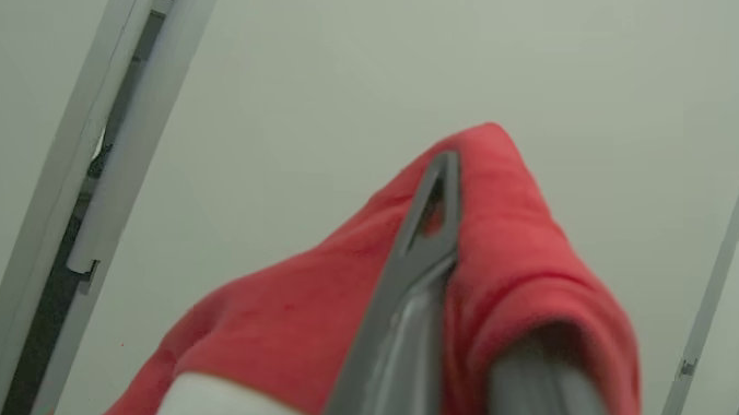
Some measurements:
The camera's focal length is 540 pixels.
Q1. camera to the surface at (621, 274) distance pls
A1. 86.4 cm

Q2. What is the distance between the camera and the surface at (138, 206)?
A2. 55.9 cm

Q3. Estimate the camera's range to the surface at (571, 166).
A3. 76.4 cm

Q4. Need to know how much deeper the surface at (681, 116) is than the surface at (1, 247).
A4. 32.1 cm

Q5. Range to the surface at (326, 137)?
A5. 61.3 cm

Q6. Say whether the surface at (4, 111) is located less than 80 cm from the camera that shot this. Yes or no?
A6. yes

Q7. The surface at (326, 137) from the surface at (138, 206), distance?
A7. 19.3 cm

